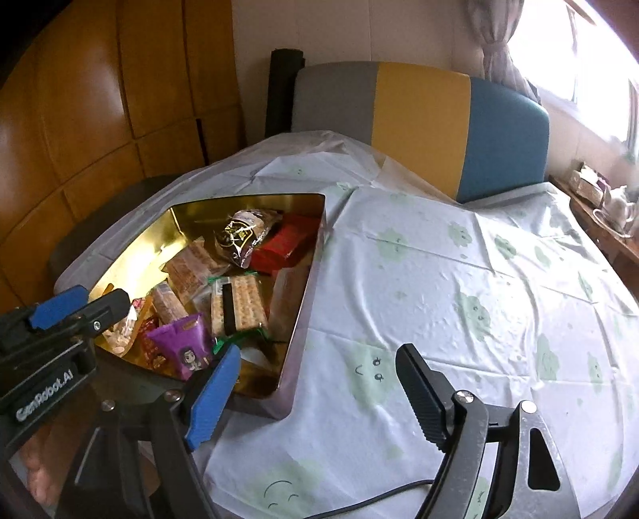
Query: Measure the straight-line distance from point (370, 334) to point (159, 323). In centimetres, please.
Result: 22.2 cm.
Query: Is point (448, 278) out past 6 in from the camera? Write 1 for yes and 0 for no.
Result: 1
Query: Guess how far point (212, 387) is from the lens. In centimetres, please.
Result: 7.9 cm.
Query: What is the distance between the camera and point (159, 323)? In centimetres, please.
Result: 22.6 cm.
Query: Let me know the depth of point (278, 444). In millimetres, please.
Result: 150 mm.
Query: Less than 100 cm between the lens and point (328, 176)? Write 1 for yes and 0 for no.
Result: 1
